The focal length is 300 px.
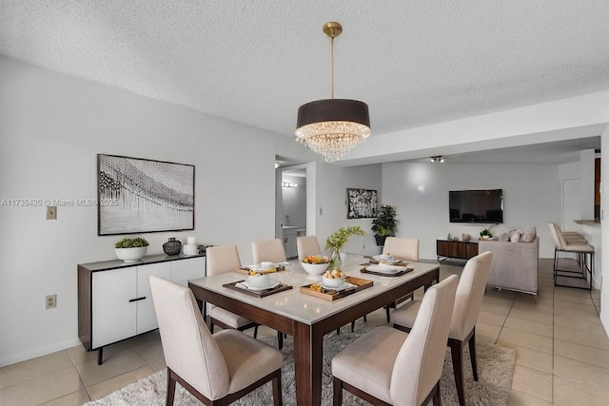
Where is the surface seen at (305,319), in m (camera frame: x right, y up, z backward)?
(0.01, -0.57, -1.47)

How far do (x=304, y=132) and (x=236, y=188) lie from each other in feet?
6.85

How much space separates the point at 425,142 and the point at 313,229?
236 centimetres

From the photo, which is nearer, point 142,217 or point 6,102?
point 6,102

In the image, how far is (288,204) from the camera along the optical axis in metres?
8.11

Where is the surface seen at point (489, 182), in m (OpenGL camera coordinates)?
(4.34, 0.49, -7.11)

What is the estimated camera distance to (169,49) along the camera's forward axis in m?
2.24

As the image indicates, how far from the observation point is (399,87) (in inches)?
117

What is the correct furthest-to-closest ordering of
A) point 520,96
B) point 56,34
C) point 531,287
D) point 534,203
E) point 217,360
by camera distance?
point 534,203, point 531,287, point 520,96, point 56,34, point 217,360

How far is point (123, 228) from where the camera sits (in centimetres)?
304

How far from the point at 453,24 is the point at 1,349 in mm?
4085

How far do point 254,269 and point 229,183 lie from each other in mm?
1875

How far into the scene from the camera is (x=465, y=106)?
349cm

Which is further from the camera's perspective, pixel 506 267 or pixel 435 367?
pixel 506 267

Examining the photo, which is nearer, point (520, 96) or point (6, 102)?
point (6, 102)

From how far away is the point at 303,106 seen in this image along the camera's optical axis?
218cm

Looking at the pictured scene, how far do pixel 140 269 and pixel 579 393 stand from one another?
11.5ft

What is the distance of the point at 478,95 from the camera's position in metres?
3.14

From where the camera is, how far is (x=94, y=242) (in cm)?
286

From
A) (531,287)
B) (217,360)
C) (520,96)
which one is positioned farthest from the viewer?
(531,287)

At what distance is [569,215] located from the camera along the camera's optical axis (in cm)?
665

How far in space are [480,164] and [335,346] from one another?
6.31 metres

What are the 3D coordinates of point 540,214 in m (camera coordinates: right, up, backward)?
(5.34, -0.26, -6.87)
